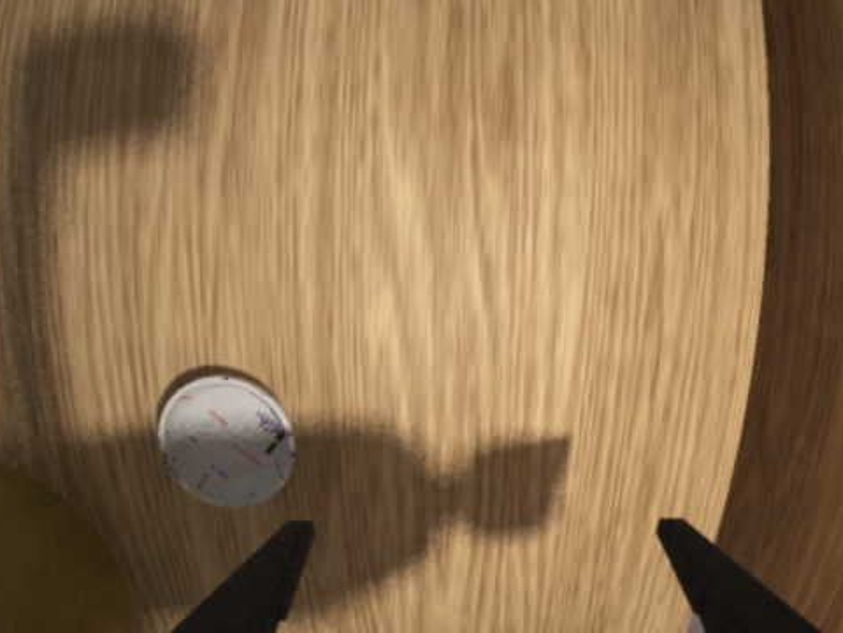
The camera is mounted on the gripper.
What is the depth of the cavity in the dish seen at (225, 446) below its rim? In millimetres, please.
12

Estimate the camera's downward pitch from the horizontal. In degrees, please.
77

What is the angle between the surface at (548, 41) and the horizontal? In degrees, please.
0

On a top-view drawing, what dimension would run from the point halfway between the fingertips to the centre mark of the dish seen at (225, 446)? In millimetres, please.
86

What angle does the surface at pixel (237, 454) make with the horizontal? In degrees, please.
0

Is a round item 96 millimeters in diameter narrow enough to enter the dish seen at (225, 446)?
No.

